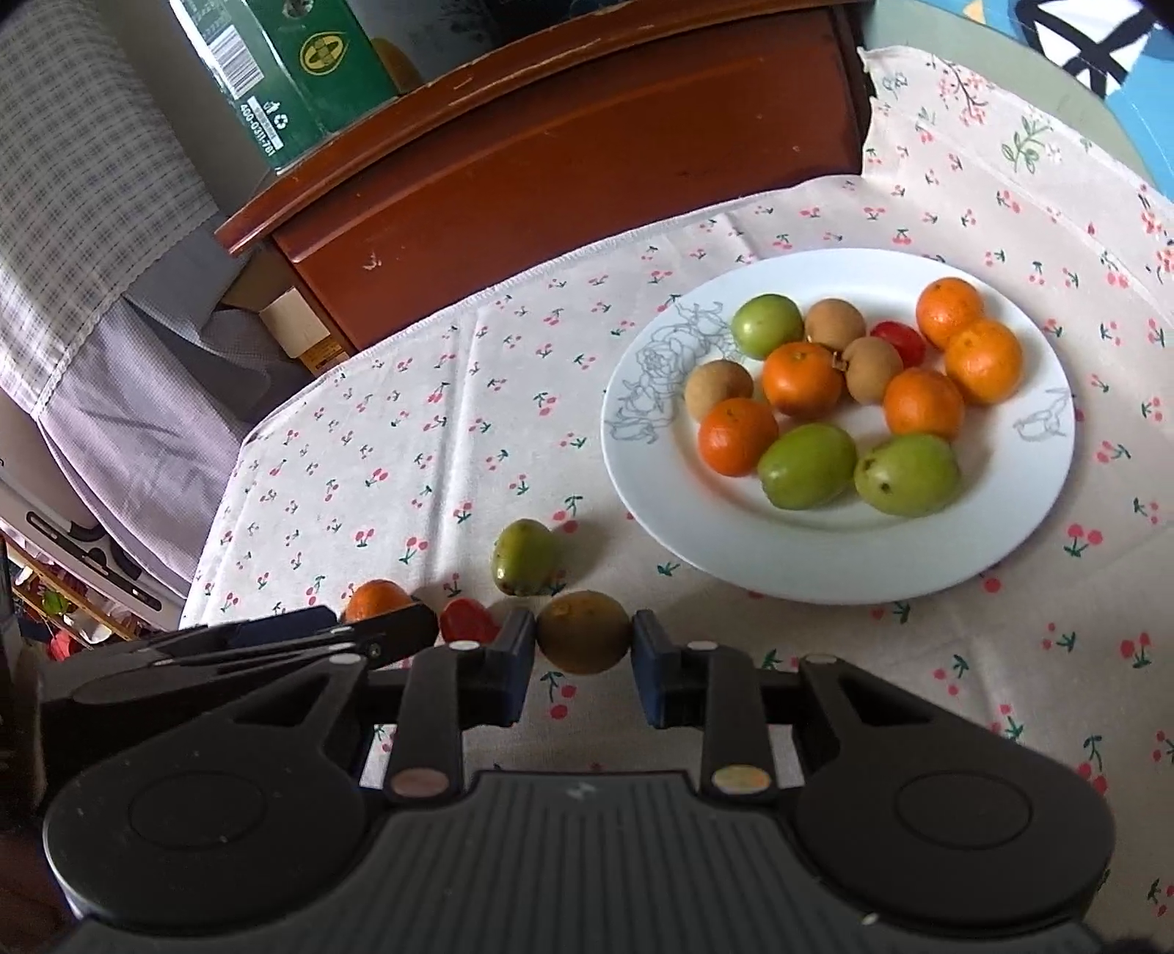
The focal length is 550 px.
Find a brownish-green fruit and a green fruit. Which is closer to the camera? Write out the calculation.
Brownish-green fruit: pixel (582, 630), depth ≈ 13.2 cm
Green fruit: pixel (523, 555), depth ≈ 20.4 cm
Compare the depths: 13.2 < 20.4
Closer to the camera: brownish-green fruit
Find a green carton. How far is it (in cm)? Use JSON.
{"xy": [293, 66], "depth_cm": 22.9}
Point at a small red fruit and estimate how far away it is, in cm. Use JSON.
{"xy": [467, 621], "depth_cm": 19.7}
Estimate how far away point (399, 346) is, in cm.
39.8
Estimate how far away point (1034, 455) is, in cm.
14.3
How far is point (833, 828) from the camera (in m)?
0.05
